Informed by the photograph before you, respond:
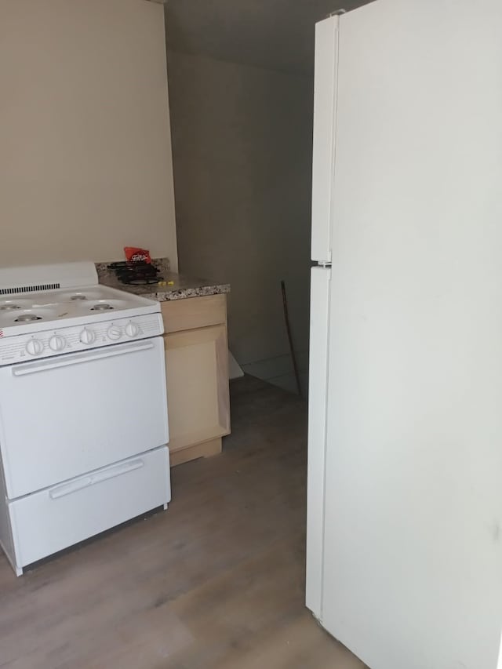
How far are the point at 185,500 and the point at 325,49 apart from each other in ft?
5.90

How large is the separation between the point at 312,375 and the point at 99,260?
158 cm

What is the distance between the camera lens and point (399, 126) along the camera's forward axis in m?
1.07

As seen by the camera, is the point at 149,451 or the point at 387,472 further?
the point at 149,451

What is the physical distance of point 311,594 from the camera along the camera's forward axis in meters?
1.54

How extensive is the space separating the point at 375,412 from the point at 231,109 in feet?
9.85

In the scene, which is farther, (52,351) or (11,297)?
(11,297)

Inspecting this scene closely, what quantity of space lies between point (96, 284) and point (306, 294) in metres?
2.38

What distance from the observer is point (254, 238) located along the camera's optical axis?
3.92 meters

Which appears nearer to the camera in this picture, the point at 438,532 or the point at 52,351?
the point at 438,532

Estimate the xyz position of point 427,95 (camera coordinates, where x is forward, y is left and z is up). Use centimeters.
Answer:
(101, -35, 48)

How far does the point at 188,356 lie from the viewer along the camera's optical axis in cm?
237

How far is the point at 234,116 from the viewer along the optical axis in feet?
11.9

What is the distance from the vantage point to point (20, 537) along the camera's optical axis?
173 cm

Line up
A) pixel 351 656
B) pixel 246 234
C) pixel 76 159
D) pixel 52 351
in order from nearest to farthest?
pixel 351 656 < pixel 52 351 < pixel 76 159 < pixel 246 234

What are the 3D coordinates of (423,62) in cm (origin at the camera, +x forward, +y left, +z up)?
(100, -34, 54)

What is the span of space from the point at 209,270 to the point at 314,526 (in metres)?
2.48

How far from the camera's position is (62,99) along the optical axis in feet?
7.71

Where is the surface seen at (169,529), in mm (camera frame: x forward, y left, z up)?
(2031, 327, -783)

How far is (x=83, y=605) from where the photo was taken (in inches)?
64.7

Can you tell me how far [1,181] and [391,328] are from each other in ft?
6.27

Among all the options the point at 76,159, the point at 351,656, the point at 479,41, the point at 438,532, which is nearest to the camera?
the point at 479,41

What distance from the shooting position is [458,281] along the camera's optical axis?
102cm
